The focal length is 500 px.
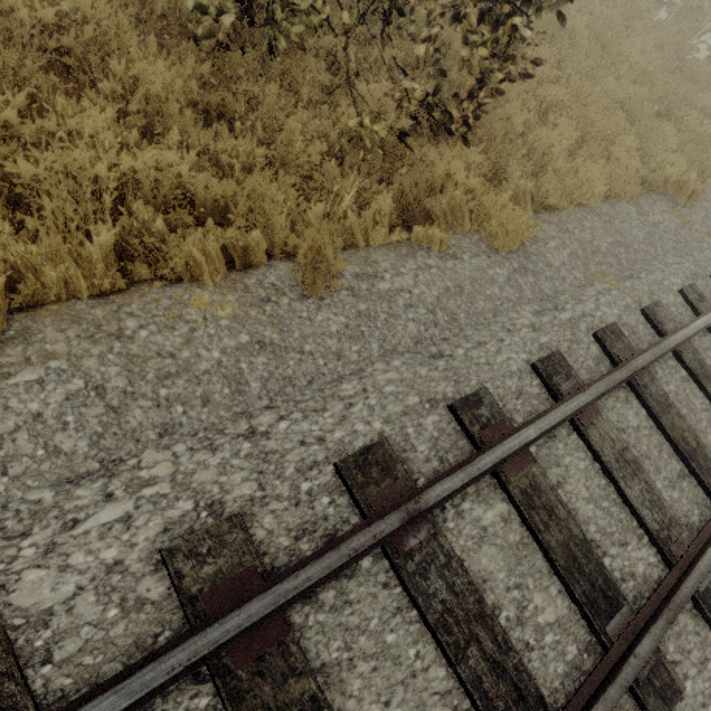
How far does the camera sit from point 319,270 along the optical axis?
3.84m

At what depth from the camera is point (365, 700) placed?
2420 millimetres

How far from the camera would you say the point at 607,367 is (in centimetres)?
457

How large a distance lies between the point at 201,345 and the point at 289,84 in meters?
3.78

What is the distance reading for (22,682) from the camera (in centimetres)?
203

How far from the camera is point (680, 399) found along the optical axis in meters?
4.75

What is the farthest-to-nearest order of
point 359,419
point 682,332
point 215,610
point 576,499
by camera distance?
point 682,332, point 576,499, point 359,419, point 215,610

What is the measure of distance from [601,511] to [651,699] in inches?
49.4

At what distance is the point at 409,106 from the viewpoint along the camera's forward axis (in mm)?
6099

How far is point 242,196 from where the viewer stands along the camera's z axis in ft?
14.7

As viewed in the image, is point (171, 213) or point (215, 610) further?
point (171, 213)

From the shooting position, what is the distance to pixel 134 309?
338 cm

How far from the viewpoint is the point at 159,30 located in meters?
5.68

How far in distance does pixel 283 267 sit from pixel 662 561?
12.5ft

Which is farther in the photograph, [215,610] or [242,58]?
[242,58]

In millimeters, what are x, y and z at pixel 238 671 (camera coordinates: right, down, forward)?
(-540, 1479, 2272)

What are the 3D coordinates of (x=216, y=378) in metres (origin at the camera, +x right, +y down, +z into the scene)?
(-0.86, 0.16, 3.24)

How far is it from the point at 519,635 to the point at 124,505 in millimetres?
2400

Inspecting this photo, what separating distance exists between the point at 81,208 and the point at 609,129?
7.57m

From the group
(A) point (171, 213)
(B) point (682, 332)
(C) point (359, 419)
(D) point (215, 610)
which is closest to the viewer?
(D) point (215, 610)

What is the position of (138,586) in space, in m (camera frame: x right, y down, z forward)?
(-1.01, 1.09, 2.37)

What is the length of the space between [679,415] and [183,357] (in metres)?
4.43

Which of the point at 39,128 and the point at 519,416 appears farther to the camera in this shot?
the point at 39,128
